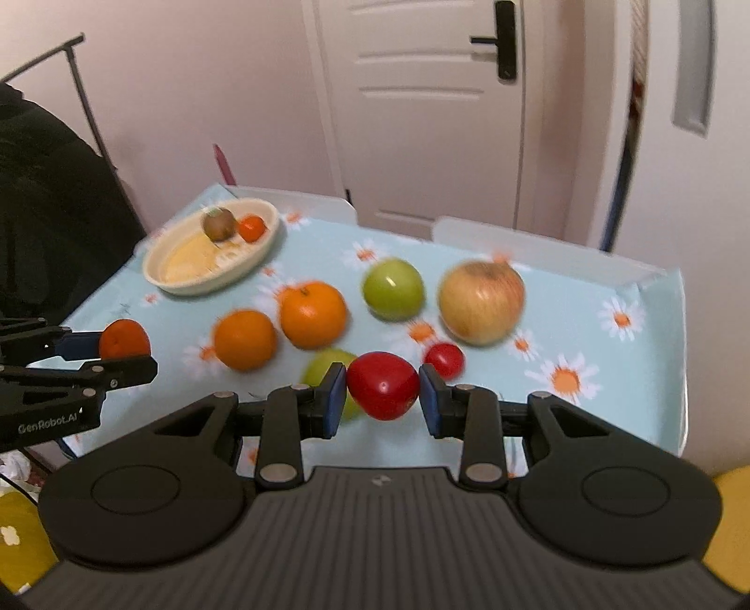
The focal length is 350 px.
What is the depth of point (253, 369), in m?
0.297
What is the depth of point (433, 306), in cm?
33.4
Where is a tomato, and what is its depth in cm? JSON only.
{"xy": [382, 392], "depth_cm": 12.6}
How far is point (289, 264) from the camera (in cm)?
41.2
